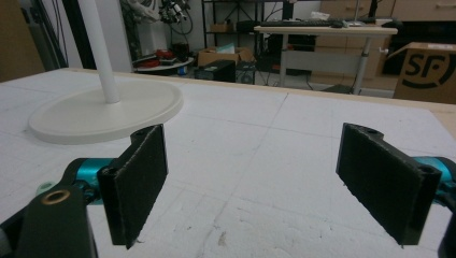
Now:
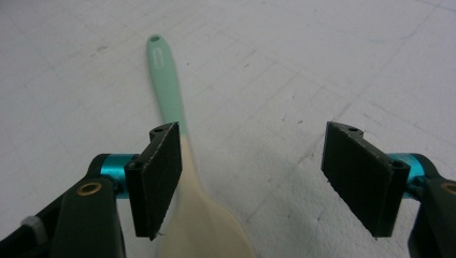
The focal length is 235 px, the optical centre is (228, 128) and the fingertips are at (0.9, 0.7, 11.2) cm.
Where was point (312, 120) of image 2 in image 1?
[199, 224]
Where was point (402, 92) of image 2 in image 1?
[260, 185]
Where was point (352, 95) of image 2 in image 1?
[226, 195]
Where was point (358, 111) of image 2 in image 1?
[233, 206]
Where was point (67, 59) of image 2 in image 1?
out of view
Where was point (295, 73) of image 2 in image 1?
[181, 189]
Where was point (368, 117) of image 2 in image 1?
[241, 210]
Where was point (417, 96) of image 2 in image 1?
[270, 185]
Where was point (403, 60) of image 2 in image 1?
[257, 163]
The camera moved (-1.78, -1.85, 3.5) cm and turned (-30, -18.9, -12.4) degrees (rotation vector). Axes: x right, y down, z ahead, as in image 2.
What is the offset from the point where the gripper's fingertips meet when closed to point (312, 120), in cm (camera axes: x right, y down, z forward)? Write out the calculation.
Same point in image 1: (199, 224)
Lens distortion: small
With the camera's turn undone = (199, 224) rotated by (30, 18.9, 12.4) degrees = (272, 96)
Shift in x = 272 - 312 = -40 px
Pixels from centre = 272 - 228 = 44 px
Depth = (focal length × move right - pixels from centre × move ahead) / shift = (235 × (-1.78) - 44 × 3.5) / (-40) = (-418.3 - 154) / (-40) = -572.3 / (-40) = 14.3 cm
Right of the camera = (x - centre x) × depth / focal length = (312 - 228) × 14.3 / 235 = 5.1 cm
Down from the camera = (y - centre y) × depth / focal length = (120 - 128) × 14.3 / 235 = -0.5 cm
From the fingertips = (right, down, depth) - fingertips = (5.1, -0.5, 14.3) - (0.9, 0.7, 11.2) = (4.2, -1.2, 3.1) cm
Between the fingers? no
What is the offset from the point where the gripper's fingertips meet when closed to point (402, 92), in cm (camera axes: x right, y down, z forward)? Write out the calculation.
Same point in image 1: (260, 185)
Lens distortion: small
With the camera's turn undone = (260, 185) rotated by (30, 18.9, 12.4) degrees = (347, 74)
Shift in x = 347 - 402 = -55 px
Pixels from centre = 347 - 228 = 119 px
Depth = (focal length × move right - pixels from centre × move ahead) / shift = (235 × (-1.78) - 119 × 3.5) / (-55) = (-418.3 - 416.5) / (-55) = -834.8 / (-55) = 15.2 cm
Right of the camera = (x - centre x) × depth / focal length = (402 - 228) × 15.2 / 235 = 11.3 cm
Down from the camera = (y - centre y) × depth / focal length = (92 - 128) × 15.2 / 235 = -2.3 cm
From the fingertips = (right, down, depth) - fingertips = (11.3, -2.3, 15.2) - (0.9, 0.7, 11.2) = (10.4, -3.0, 4.0) cm
Between the fingers? no
